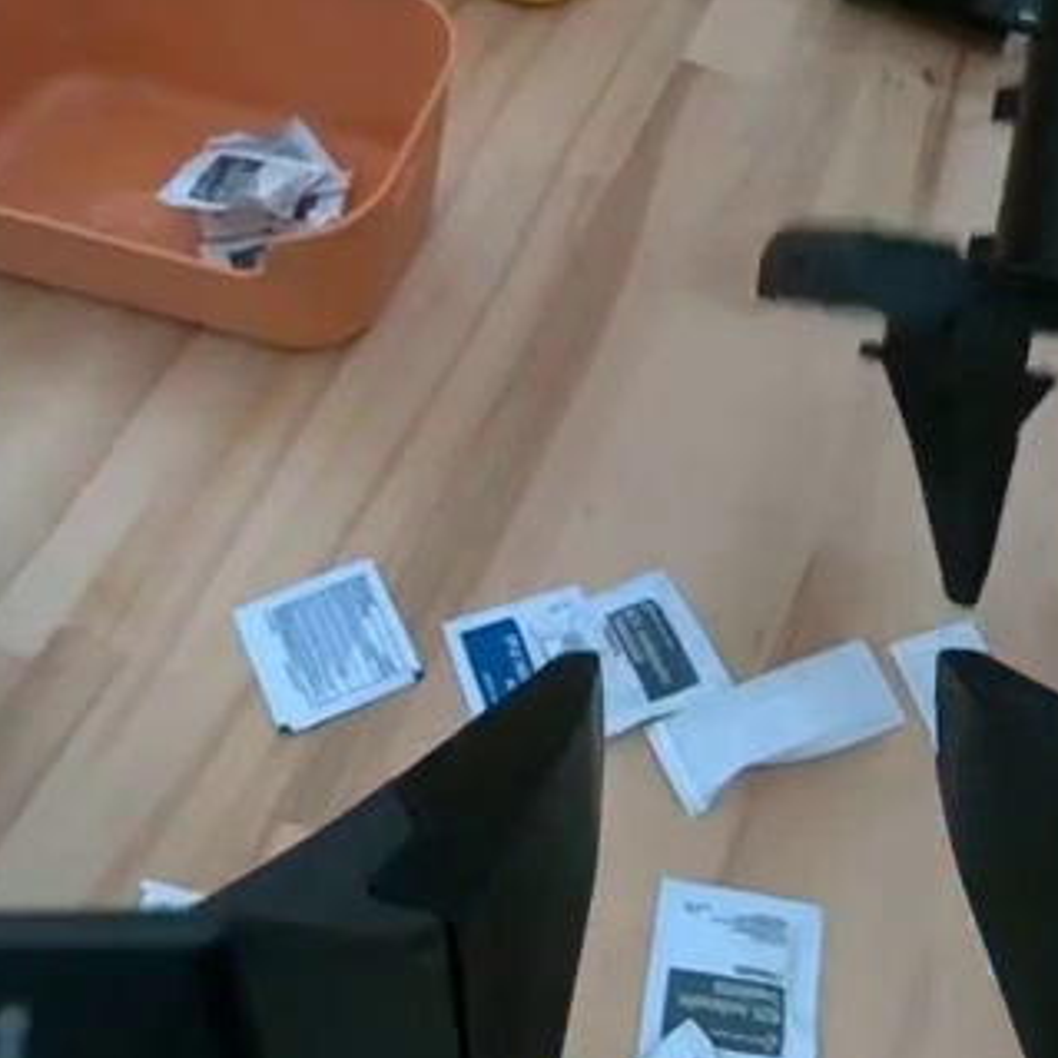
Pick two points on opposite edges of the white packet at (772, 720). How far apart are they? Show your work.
Actual span ≈ 2.9 cm
Endpoints: (755, 681), (790, 760)
Span in the image = √((790 − 755)² + (760 − 681)²) = 86 px
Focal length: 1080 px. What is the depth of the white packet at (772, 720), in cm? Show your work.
Depth = focal length × actual span / span in the image = 1080 × 2.9 / 86 = 36.4 cm
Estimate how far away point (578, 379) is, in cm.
43.6
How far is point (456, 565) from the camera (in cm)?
38.5
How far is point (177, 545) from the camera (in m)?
0.371
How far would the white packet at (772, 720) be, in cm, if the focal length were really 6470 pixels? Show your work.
Depth = focal length × actual span / span in the image = 6470 × 2.9 / 86 = 218.2 cm
